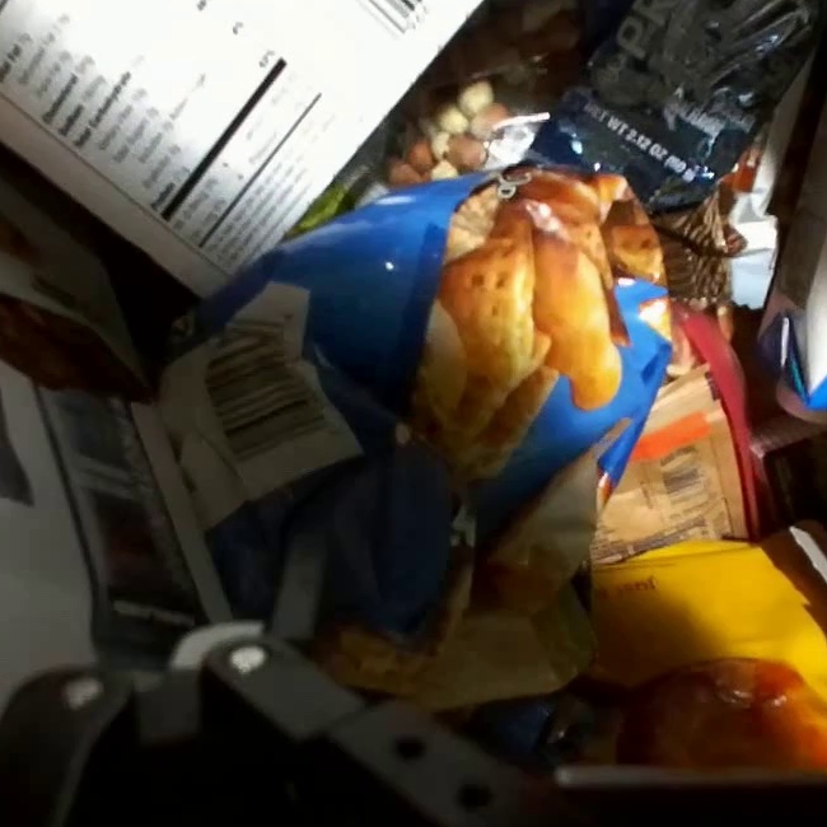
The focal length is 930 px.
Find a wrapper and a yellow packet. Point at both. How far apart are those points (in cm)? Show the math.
Wrapper: pixel (415, 370), depth ≈ 21.2 cm
Yellow packet: pixel (709, 638), depth ≈ 28.3 cm
Offset in the image plane ≈ 11.7 cm
Depth offset = 28.3 - 21.2 = 7.1 cm
Distance = √(offset in the image plane² + depth offset²) = √(11.7² + 7.1²) = 13.7 cm
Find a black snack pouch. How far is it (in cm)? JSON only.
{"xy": [697, 61], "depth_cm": 26.3}
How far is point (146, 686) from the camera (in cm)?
11.9
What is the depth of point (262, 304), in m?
0.21
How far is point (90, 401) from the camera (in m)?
0.21
